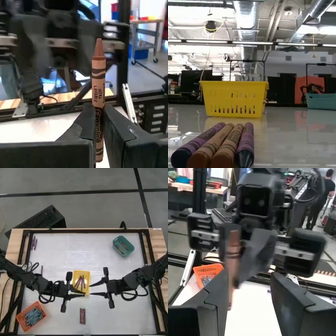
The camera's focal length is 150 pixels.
How far must the arm move sideways so the gripper is aligned with the crayon @ (233,254)? Measure in cm. Left: 1.4 cm
Ignoring left-right and up-down, how far ahead of the fingers along the tool axis is the crayon @ (233,254)? Measure in cm. About 4.4 cm
In the gripper's frame of reference, is the crayon @ (233,254) up or down from the jaws' axis, and how much? Measure in cm. Up: 0.2 cm
